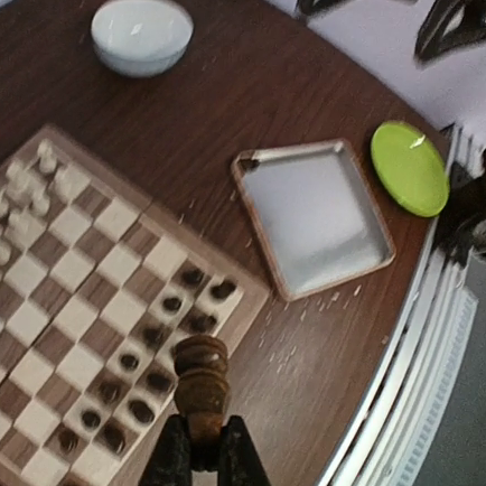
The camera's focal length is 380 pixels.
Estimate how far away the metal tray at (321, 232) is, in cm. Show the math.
Actual span ~ 17.1 cm
Edge pixels: (288, 147), (341, 281)
Span in pixels = sqrt((341 - 288)**2 + (281 - 147)**2) = 144 px
Distance from the camera = focal length * actual span / span in pixels = 380 * 17.1 / 144 = 45.1 cm
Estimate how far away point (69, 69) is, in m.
0.422
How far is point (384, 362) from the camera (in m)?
0.385
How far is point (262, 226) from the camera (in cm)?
40.1
